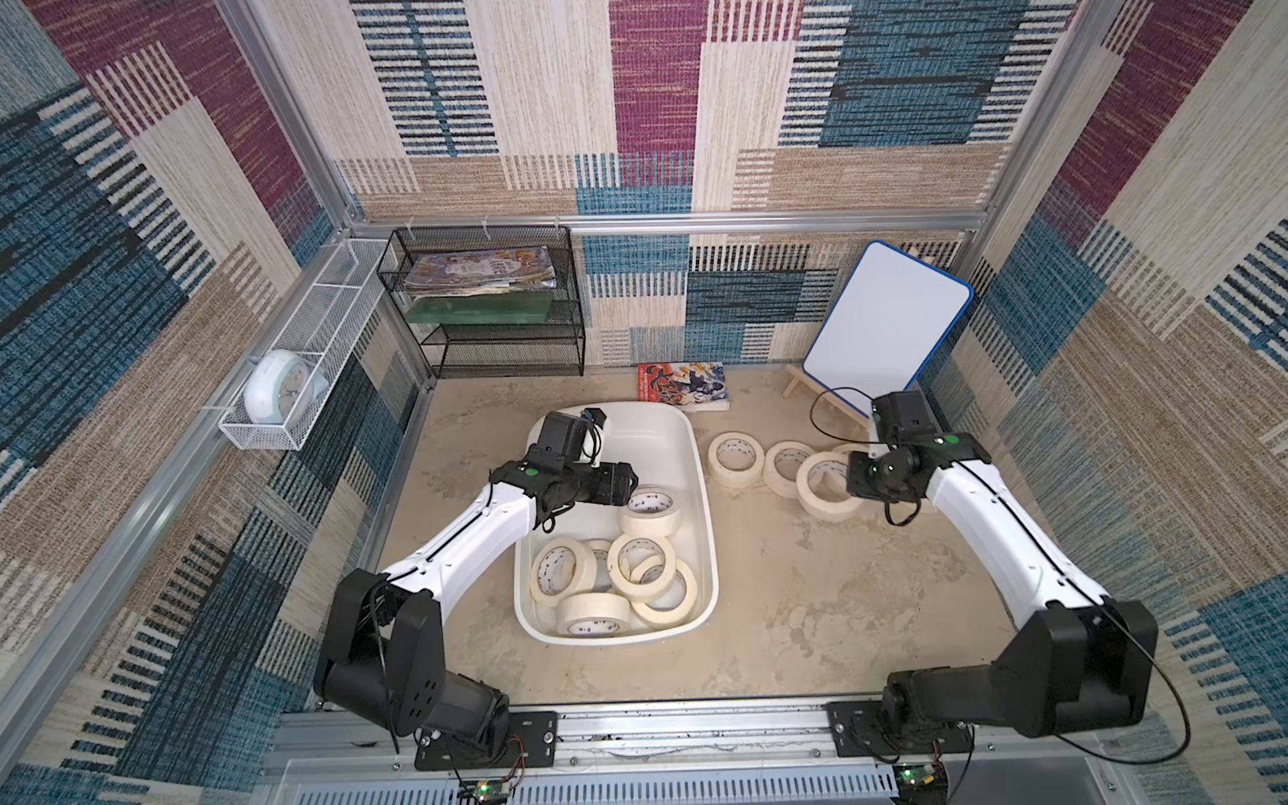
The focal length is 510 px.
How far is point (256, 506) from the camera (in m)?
0.736
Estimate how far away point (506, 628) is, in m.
0.852
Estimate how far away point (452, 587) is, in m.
0.473
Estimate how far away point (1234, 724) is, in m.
0.590
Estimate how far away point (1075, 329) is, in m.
0.795
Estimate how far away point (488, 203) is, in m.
0.945
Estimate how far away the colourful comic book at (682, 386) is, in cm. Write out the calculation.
Endpoints: (636, 386), (728, 386)
Actual size ≈ 21.1 cm
Apparent size = 728 − 636 = 92 px
Depth = focal length × actual size / apparent size = 510 × 21.1 / 92 = 117.0 cm
